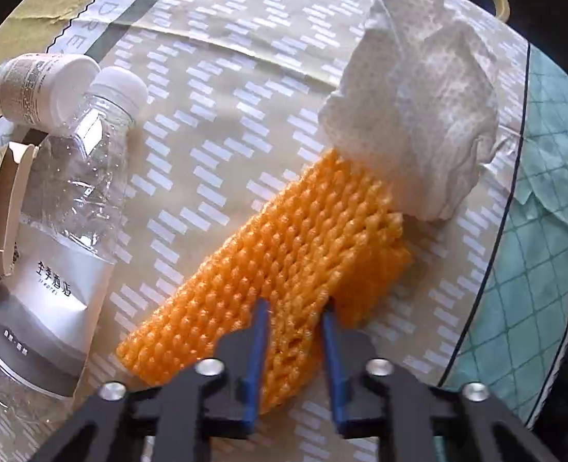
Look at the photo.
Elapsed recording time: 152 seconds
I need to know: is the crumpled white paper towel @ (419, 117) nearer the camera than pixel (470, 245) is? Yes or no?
Yes
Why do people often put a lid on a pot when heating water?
A lid keeps heat in, so the water boils sooner.
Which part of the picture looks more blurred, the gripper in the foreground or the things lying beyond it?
The gripper in the foreground
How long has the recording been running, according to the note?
The recording has been running for 152 seconds.
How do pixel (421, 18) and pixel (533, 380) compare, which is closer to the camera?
Pixel (421, 18)
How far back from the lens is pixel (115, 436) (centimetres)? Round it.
About 5 centimetres
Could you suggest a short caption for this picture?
Gripper reaching toward a folded orange textured cloth
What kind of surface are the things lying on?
They are lying on a greyish surface patterned with short, light dashes.
